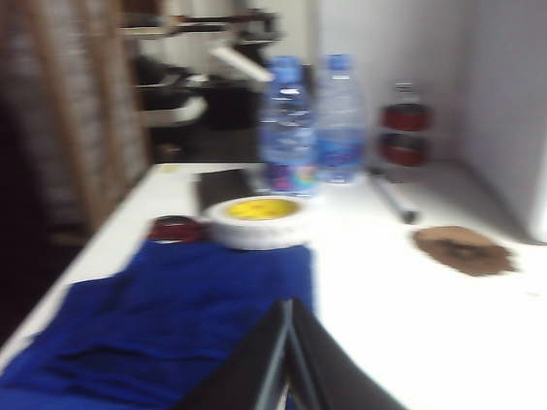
Which is nearer to the camera, would you say: the point at column 241, row 118 or the blue cloth near column 154, row 336?
the blue cloth near column 154, row 336
distance from camera to the point at column 76, row 1? Don't use digits.
one hundred eighty-six centimetres
camera to the point at column 173, row 159 distance pls
Don't use digits.
two hundred ninety-five centimetres
Which is farther away in this picture, the point at column 415, row 137 or the point at column 509, row 263?
the point at column 415, row 137
Using depth, how far is the point at column 509, row 263 from the blue cloth near column 154, row 336? Don't use digits.
thirty-three centimetres
What is the true 3D distance from the point at column 223, row 405 to the point at column 241, row 118? Don't use digits.
three hundred sixty-seven centimetres
I want to know how far the point at column 223, row 405 is from the camera. Don't use digits.
six centimetres
Between the point at column 430, row 78 and the point at column 173, row 159, what's the distance? Don't use digits.
two hundred fifty centimetres
